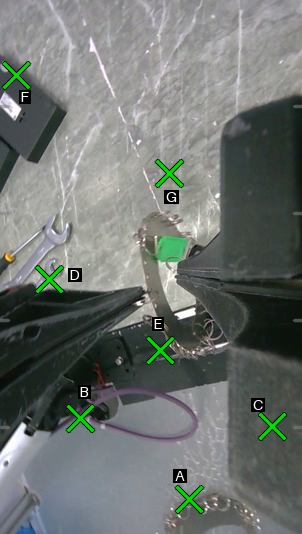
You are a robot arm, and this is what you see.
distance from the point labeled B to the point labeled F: 0.599 m.
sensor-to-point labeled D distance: 0.491 m.
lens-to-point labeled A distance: 0.449 m.
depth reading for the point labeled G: 0.394 m.
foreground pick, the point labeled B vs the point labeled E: The point labeled E.
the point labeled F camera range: 0.433 m.
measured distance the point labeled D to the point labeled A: 0.441 m.
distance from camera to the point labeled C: 0.031 m.
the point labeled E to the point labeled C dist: 0.418 m.
